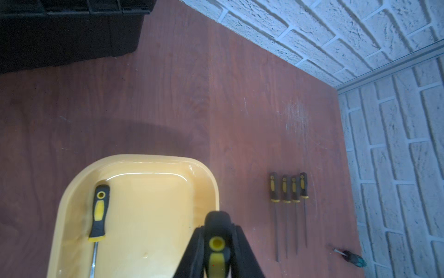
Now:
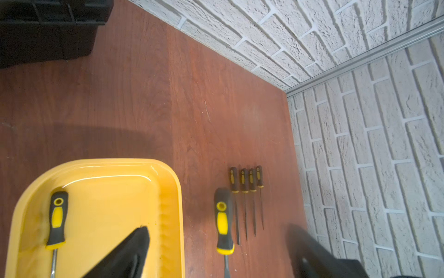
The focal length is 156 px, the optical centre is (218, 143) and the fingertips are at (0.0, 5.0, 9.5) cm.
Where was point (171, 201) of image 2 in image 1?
[207, 205]
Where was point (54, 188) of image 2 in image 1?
[99, 181]
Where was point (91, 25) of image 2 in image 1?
[137, 14]
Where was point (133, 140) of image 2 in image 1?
[171, 138]
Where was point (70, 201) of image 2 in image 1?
[111, 195]
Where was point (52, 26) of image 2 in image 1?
[101, 17]
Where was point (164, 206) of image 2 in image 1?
[199, 210]
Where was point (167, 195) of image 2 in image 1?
[203, 198]
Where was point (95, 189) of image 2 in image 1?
[134, 184]
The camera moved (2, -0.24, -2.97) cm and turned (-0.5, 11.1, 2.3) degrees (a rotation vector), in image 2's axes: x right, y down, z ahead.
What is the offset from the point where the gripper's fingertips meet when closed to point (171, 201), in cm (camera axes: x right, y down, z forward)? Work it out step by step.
Same point in image 1: (207, 205)
Lens distortion: small
Without the rotation = (207, 205) rotated by (0.5, -11.1, -2.3) degrees = (179, 206)
Shift in x = 179 − 171 = 8 px, too small to triangulate
Depth ≈ 25.3 cm
Right of the camera ≈ -7.6 cm
Down from the camera ≈ 8.8 cm
From the fingertips = (right, down, depth) − fingertips = (-7.6, 8.8, 25.3) − (0.0, 5.0, 9.5) = (-7.6, 3.8, 15.8) cm
Would the fingertips close on that exact spot? no
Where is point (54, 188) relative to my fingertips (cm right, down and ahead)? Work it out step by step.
Same point in image 1: (99, 181)
Lens distortion: small
Without the rotation = (99, 181) rotated by (0.5, -11.1, -2.3) degrees = (45, 193)
Shift in x = 45 − 54 = -9 px, too small to triangulate
Depth ≈ 19.9 cm
Right of the camera ≈ -21.0 cm
Down from the camera ≈ 5.4 cm
From the fingertips = (right, down, depth) − fingertips = (-21.0, 5.4, 19.9) − (0.0, 5.0, 9.5) = (-21.0, 0.4, 10.4) cm
Would the fingertips close on that exact spot? no
